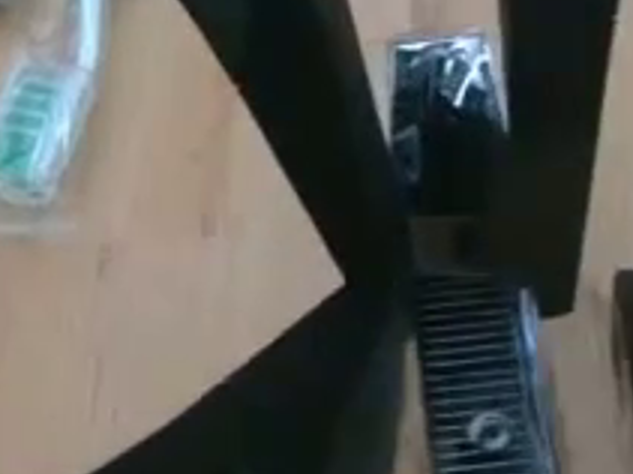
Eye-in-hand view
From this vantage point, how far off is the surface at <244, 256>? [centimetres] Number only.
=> 23.5
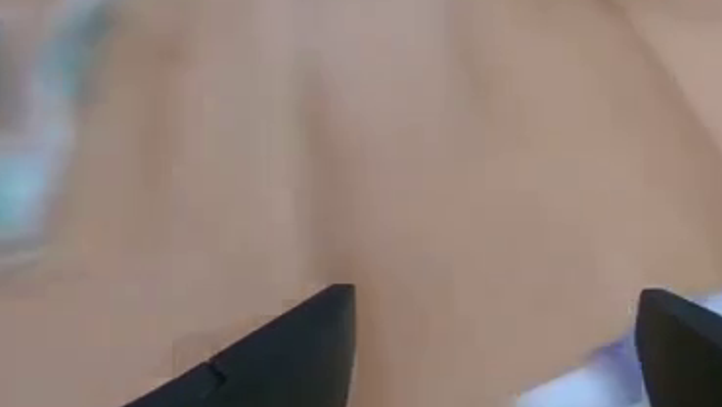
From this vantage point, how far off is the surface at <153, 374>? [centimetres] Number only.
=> 18.1
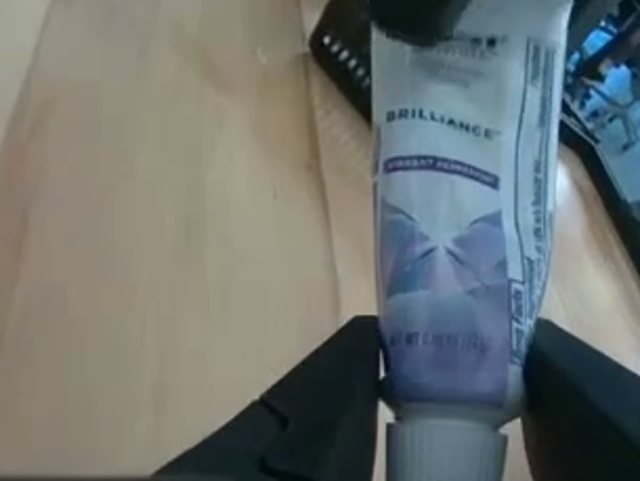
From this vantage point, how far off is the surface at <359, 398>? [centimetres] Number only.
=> 8.2
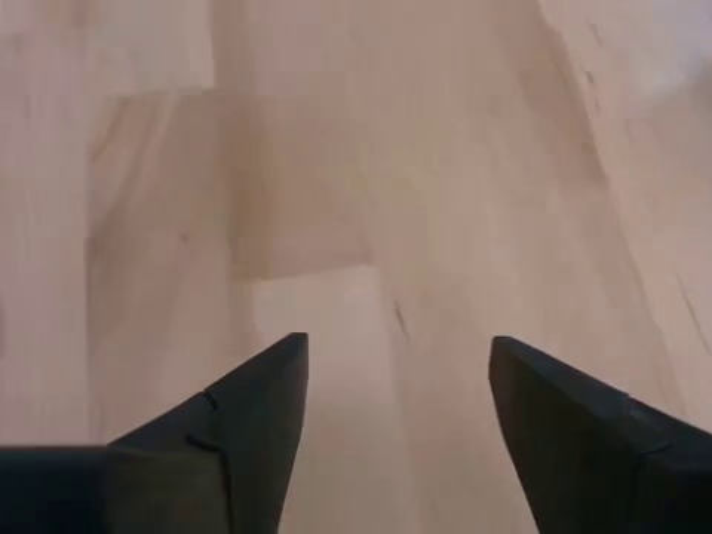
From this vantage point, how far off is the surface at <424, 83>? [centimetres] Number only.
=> 18.8
